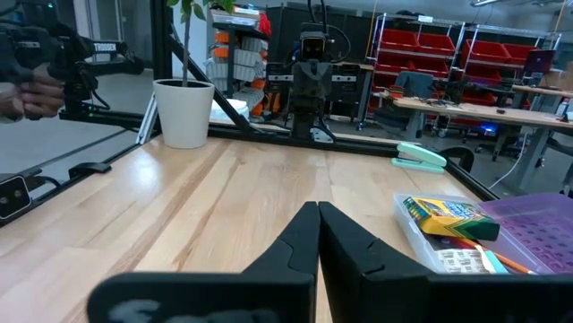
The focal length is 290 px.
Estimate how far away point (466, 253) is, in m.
0.353
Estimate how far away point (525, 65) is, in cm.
373.5
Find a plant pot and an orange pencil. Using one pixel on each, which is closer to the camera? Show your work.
Plant pot: pixel (183, 102), depth: about 60.2 cm
Orange pencil: pixel (506, 260), depth: about 34.9 cm
Compare the depths: 34.9 < 60.2
Closer: orange pencil
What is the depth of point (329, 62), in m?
0.558
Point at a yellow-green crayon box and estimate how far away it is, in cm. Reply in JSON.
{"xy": [444, 218], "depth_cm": 38.8}
